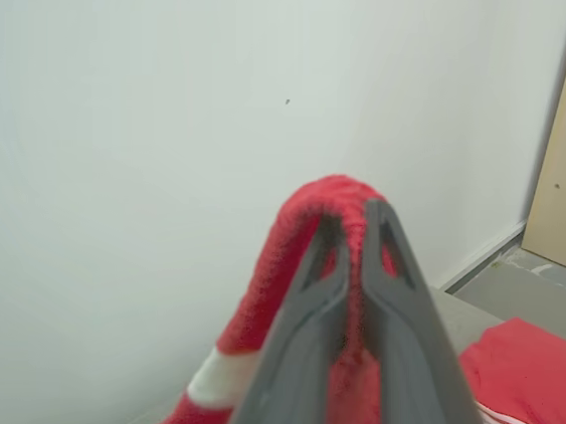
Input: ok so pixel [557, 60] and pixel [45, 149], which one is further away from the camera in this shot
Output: pixel [557, 60]
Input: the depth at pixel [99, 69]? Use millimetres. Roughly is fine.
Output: 416
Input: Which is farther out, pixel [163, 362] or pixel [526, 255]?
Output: pixel [526, 255]
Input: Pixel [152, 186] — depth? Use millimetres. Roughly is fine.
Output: 488
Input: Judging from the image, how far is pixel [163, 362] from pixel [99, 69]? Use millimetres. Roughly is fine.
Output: 329
